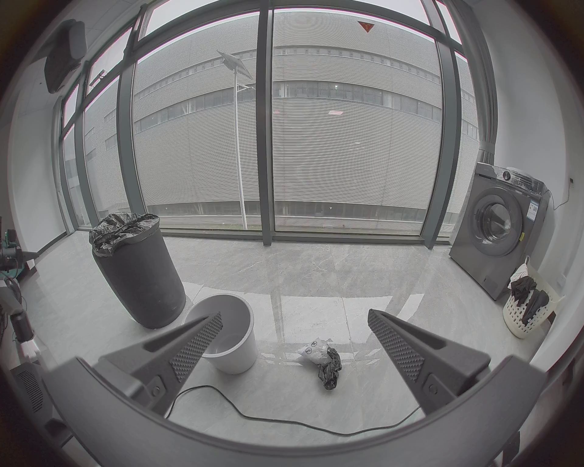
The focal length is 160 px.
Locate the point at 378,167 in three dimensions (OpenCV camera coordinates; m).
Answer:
(0.566, -0.431, 0.903)

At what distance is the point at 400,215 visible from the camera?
1.00 meters

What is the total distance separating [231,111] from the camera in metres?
0.88

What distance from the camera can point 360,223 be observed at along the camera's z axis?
107.5 cm

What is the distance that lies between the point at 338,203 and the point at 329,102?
0.66 meters

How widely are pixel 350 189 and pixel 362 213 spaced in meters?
0.20

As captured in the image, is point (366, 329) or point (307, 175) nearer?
point (366, 329)

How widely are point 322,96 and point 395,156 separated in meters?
0.60

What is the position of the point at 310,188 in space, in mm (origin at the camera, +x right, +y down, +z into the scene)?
(127, -302, 1029)

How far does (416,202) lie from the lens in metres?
0.94

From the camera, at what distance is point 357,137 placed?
33.41 inches

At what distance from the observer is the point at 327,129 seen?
2.816ft

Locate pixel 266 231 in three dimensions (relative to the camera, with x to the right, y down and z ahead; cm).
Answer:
(-17.1, -1.5, 104.9)

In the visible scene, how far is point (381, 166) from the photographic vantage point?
897mm

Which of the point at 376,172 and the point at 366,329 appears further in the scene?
the point at 376,172

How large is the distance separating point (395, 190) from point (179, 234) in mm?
1730

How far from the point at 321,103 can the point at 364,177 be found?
54.7 cm

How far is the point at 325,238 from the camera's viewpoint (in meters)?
1.06

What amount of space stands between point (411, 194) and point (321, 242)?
743mm

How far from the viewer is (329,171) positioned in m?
0.97
